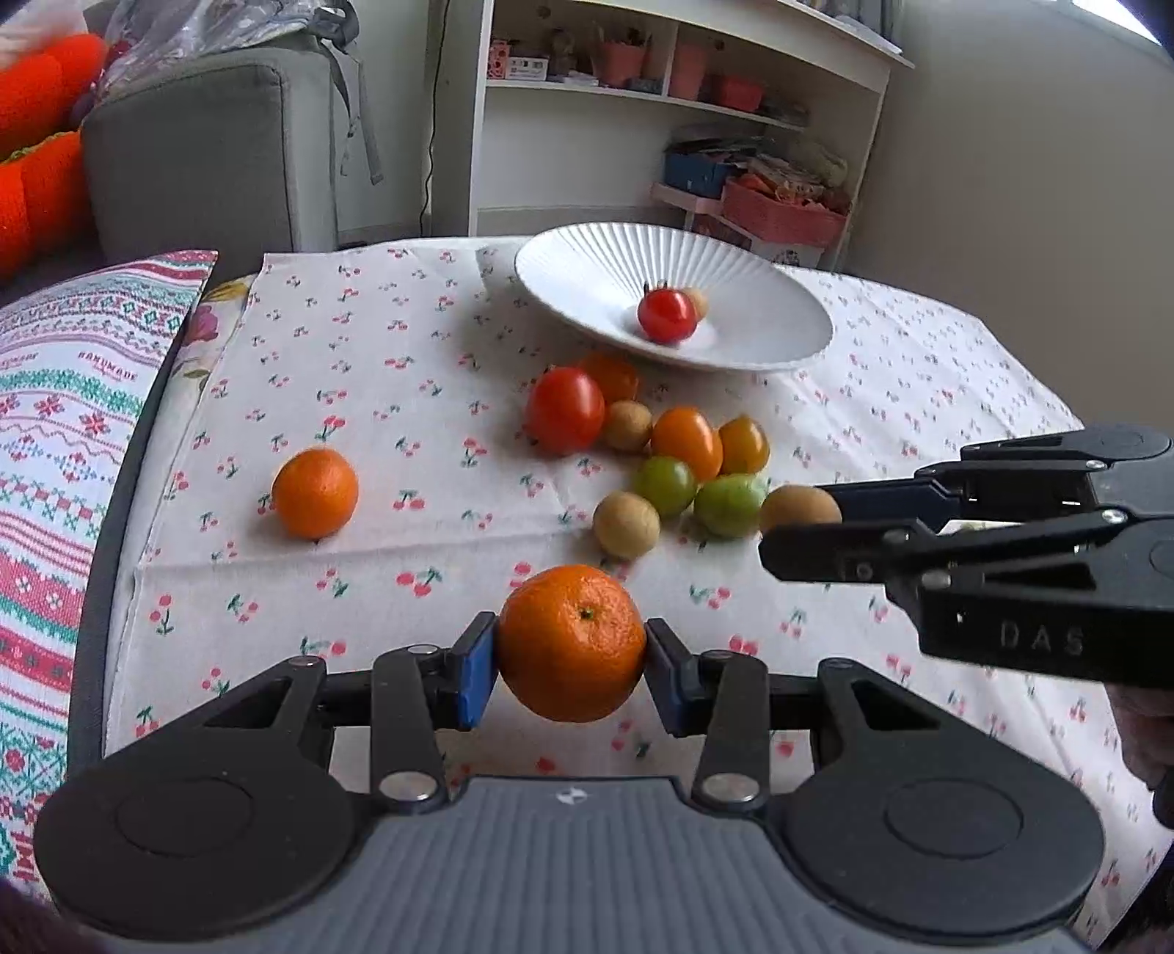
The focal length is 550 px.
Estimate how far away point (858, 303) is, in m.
0.482
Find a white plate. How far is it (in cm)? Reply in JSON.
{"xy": [588, 272], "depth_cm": 36.7}
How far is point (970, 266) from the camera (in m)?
0.935
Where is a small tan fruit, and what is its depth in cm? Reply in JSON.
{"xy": [697, 299], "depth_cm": 35.0}
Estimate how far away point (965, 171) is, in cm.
83.8
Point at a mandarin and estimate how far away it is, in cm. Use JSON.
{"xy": [573, 643], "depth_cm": 12.6}
